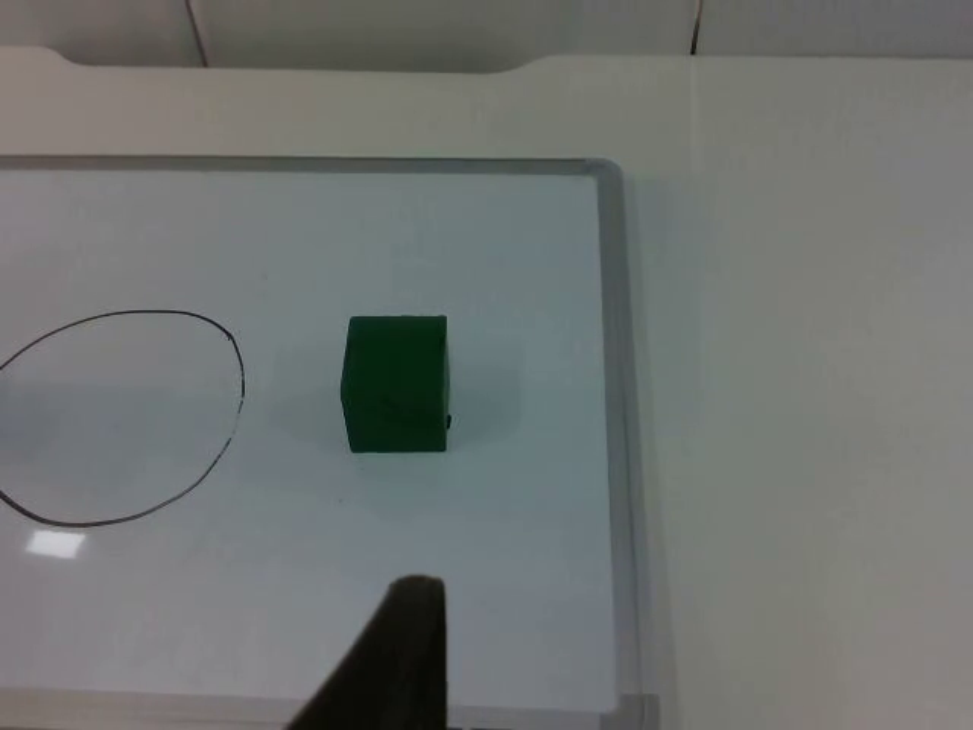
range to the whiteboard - 426 mm
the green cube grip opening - 50 mm
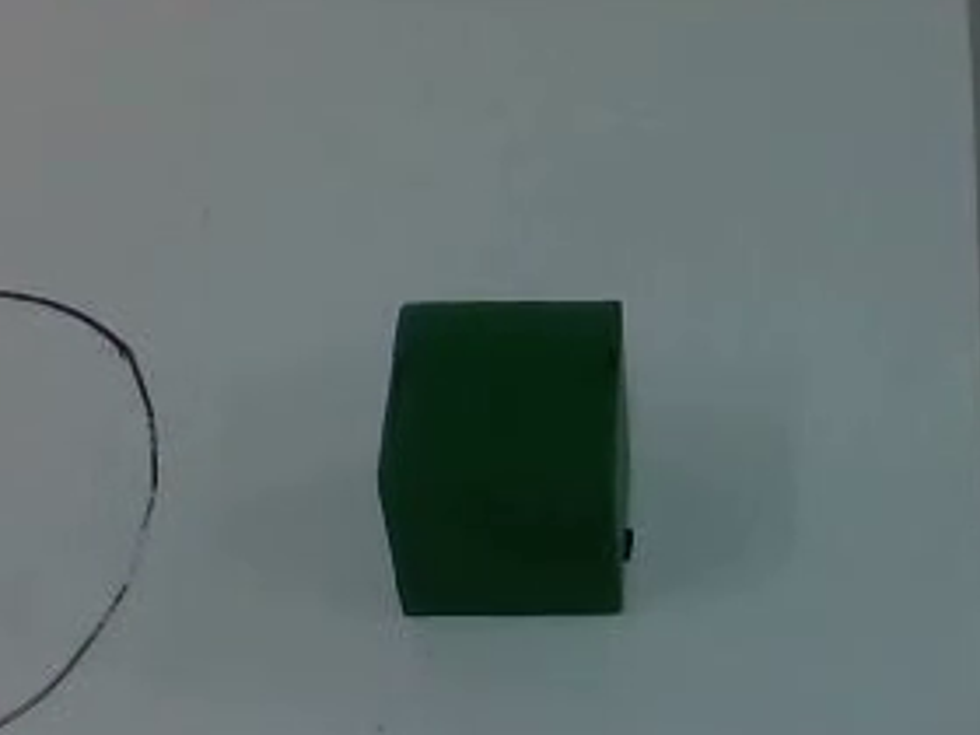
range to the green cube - 447 mm
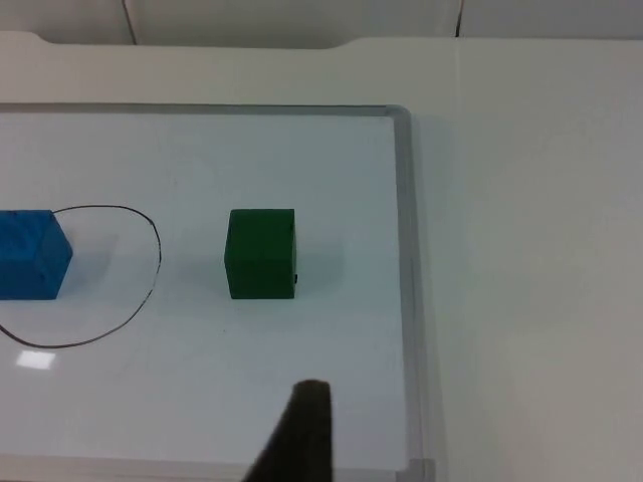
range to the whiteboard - 426 mm
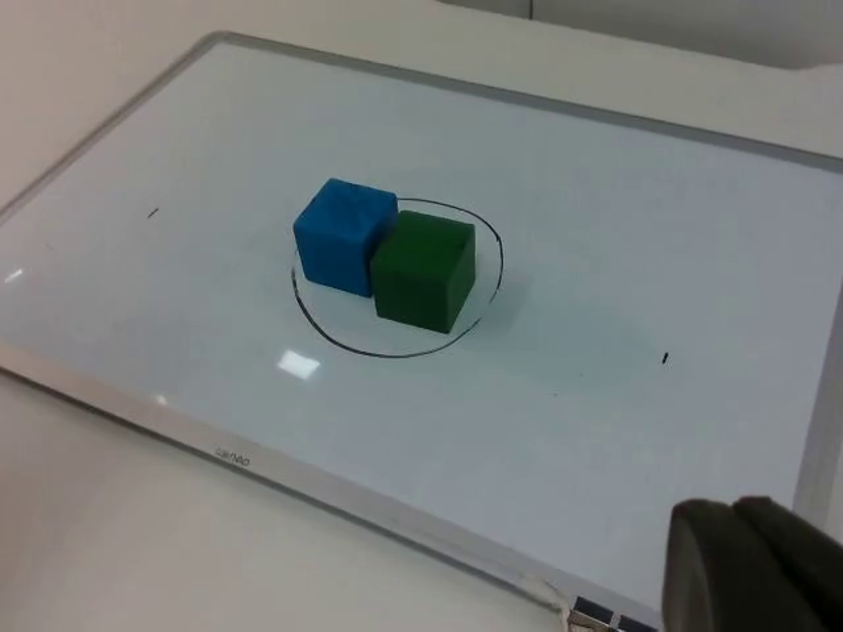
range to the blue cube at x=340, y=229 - 491 mm
